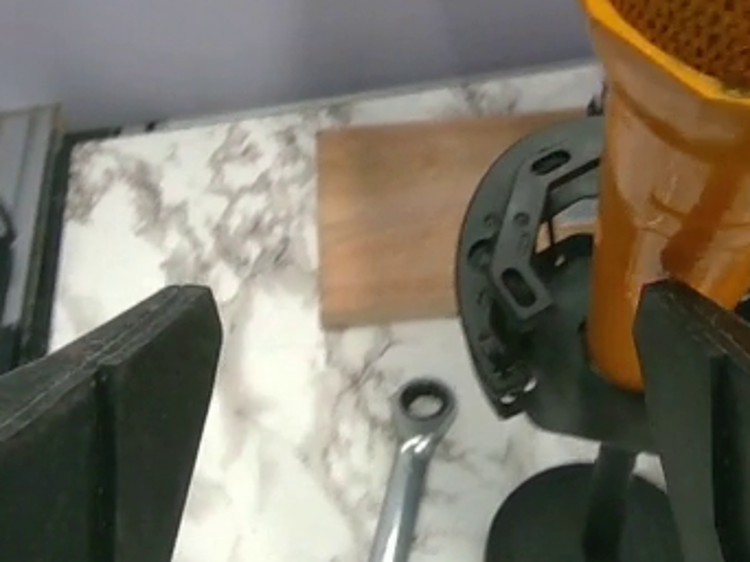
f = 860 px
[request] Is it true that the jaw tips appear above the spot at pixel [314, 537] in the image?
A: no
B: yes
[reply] B
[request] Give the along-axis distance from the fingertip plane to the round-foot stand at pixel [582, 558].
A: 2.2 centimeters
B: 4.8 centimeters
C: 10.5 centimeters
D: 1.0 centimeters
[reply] B
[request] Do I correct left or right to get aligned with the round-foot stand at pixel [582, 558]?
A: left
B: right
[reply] B
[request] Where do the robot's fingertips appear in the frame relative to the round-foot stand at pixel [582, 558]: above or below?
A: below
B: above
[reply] B
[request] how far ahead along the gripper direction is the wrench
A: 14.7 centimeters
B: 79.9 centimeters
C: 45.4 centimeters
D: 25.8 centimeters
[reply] A
